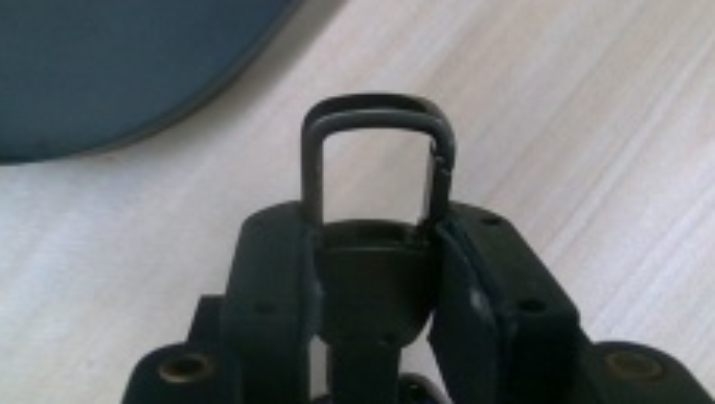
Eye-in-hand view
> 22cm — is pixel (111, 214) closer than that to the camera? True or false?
True
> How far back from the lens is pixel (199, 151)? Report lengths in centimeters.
Approx. 17.2cm
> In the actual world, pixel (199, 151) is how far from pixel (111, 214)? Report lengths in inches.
Approx. 1.1in
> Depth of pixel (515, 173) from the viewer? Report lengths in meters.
Approx. 0.185m
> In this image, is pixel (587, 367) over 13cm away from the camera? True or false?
False
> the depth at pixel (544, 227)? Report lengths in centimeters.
Approx. 18.7cm
